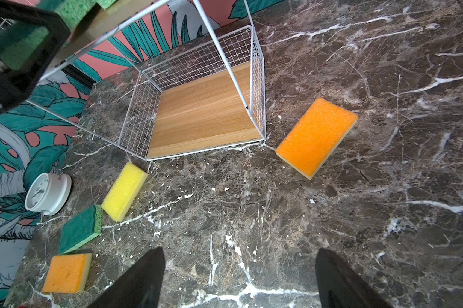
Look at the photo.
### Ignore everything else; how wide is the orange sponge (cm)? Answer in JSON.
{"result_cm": 7.0}

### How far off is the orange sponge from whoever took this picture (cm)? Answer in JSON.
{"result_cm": 29.1}

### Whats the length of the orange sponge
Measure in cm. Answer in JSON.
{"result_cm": 11.8}

